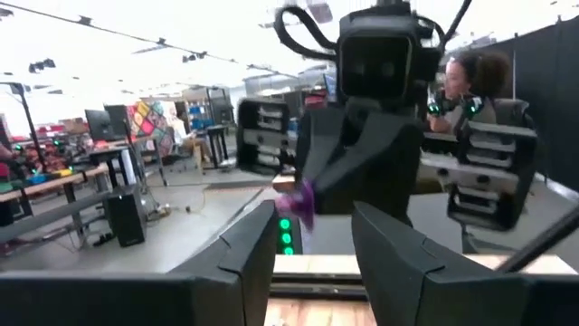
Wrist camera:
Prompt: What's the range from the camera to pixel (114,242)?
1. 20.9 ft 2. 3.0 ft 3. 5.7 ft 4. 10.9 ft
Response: 4

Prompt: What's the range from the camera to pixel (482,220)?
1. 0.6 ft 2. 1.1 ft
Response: 1

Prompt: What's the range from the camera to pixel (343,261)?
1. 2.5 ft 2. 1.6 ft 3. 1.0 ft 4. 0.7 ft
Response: 1

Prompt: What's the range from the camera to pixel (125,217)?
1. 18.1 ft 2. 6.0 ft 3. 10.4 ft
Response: 3

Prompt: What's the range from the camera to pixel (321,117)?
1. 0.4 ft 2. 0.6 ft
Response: 2

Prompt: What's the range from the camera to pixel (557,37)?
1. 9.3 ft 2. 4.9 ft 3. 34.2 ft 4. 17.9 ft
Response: 1

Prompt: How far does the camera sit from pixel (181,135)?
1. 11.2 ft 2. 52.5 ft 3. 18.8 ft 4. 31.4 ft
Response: 3

